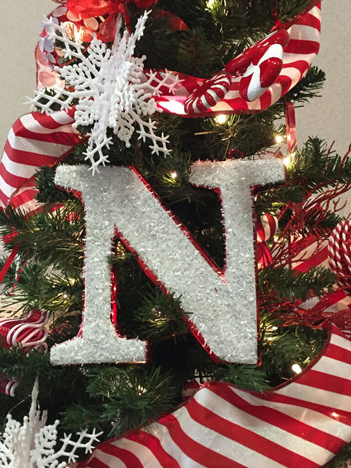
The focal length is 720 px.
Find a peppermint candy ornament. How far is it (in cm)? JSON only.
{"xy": [260, 65], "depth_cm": 73.4}
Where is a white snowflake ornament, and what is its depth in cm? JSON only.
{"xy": [109, 90], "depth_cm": 78.4}
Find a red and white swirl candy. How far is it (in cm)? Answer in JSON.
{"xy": [264, 236], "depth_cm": 92.0}
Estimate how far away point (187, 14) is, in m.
0.896
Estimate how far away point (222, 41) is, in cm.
89.4
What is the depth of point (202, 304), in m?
0.800
